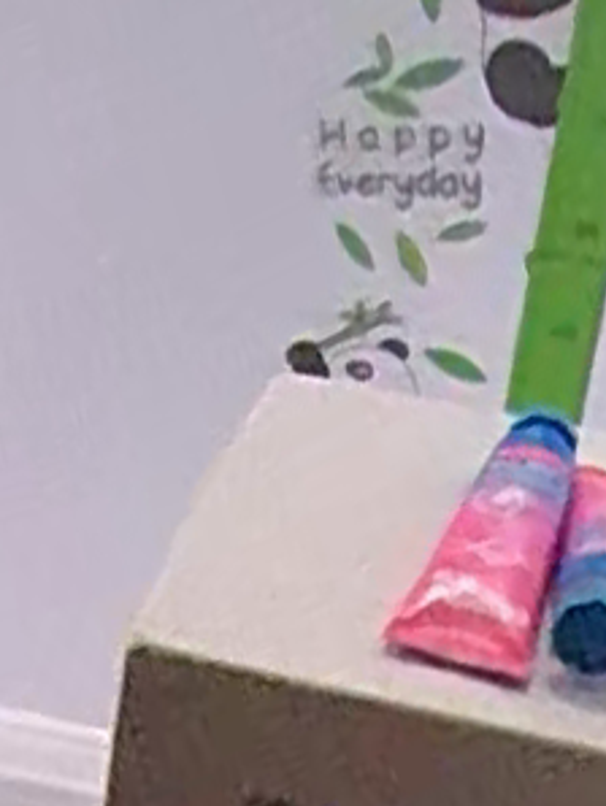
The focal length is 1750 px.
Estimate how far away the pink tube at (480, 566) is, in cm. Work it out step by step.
Edges: (528, 413), (454, 667)
Physical span ≈ 7.4 cm
Span in pixels = √((528 - 454)² + (667 - 413)²) = 265 px
Distance = focal length · physical span / span in pixels = 1750 · 7.4 / 265 = 48.9 cm
